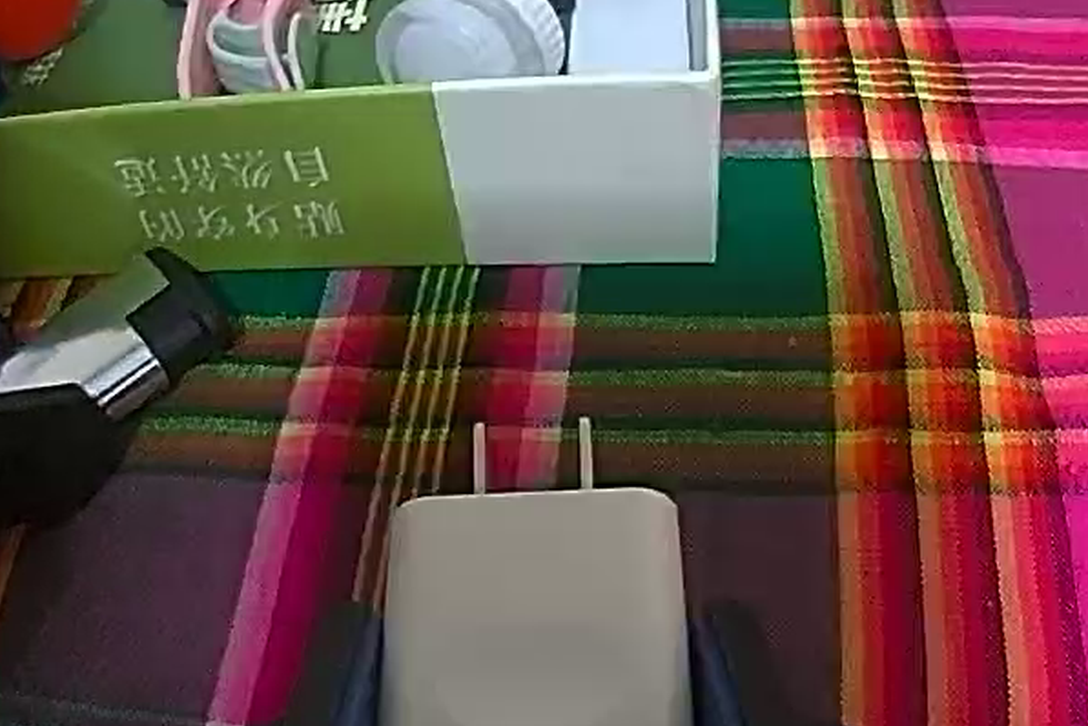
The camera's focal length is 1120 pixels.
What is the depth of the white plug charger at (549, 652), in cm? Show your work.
True size ≈ 3.1 cm
Endpoints: (383, 659), (687, 647)
Size in pixels = √((687 - 383)² + (659 - 647)²) = 304 px
Distance from the camera = focal length · true size / size in pixels = 1120 · 3.1 / 304 = 11.4 cm
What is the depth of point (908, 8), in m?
0.20
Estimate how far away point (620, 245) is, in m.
0.16
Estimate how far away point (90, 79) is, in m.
0.21
